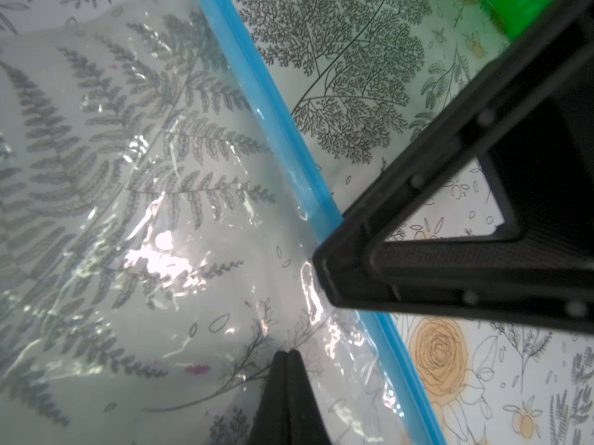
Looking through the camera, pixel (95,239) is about 8.1 cm away.
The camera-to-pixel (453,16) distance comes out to 17.7 cm.
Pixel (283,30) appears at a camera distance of 12.2 cm.
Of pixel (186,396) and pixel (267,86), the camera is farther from pixel (267,86).
